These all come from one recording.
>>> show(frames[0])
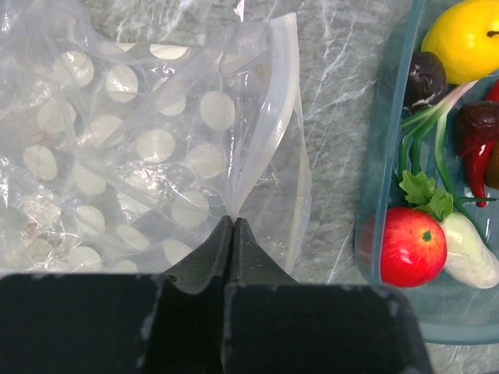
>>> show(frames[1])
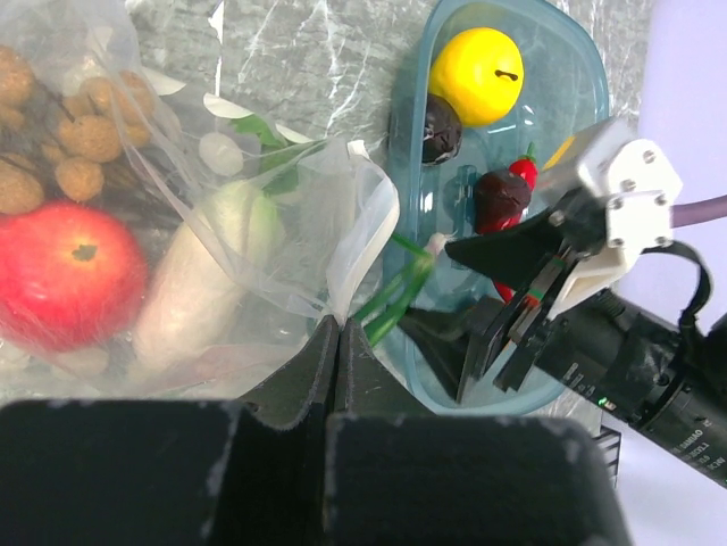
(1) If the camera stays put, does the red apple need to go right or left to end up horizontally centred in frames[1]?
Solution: right
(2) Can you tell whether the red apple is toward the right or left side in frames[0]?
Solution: right
